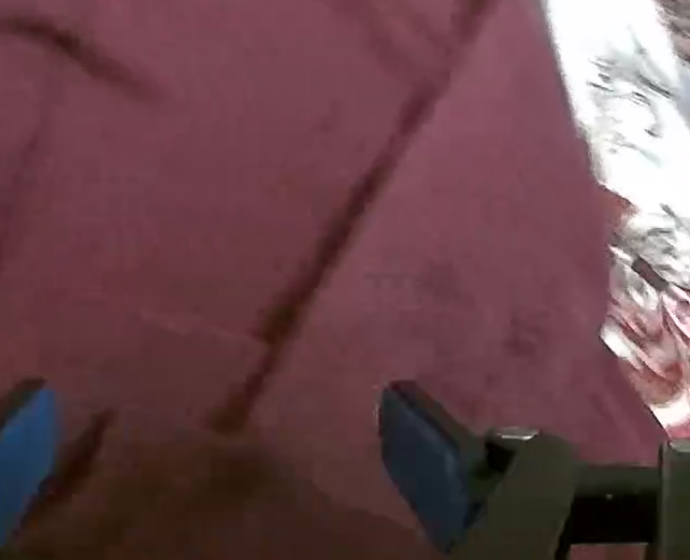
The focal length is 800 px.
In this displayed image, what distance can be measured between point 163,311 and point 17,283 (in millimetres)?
45

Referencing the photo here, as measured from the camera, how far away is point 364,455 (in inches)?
8.86

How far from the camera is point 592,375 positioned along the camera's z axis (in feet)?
1.028

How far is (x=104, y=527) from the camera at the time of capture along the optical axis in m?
0.188

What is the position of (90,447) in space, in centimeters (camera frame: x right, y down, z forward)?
(-6.5, 4.5, 19.9)

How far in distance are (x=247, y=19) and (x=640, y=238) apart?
22.4cm

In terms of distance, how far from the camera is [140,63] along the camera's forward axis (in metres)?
0.286

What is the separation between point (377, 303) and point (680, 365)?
17.8 centimetres

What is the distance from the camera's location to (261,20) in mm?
334

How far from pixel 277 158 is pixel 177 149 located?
44 mm

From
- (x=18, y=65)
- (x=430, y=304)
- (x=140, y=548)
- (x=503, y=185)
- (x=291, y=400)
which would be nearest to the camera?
(x=140, y=548)

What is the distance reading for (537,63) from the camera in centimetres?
40.0

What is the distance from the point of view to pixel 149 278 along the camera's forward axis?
243 mm

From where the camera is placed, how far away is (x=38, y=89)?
255 millimetres

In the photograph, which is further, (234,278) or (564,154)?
(564,154)

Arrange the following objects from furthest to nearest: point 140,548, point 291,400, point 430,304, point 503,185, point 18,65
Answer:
1. point 503,185
2. point 430,304
3. point 18,65
4. point 291,400
5. point 140,548

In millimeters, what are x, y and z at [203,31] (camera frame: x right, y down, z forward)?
(-56, -100, 311)

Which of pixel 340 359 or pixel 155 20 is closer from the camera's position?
pixel 340 359

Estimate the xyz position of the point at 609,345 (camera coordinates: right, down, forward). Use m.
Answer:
(0.118, 0.030, 0.345)

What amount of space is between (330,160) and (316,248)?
50mm

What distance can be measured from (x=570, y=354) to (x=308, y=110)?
14.8 cm

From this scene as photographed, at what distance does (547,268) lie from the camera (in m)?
0.344

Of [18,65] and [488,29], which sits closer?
[18,65]
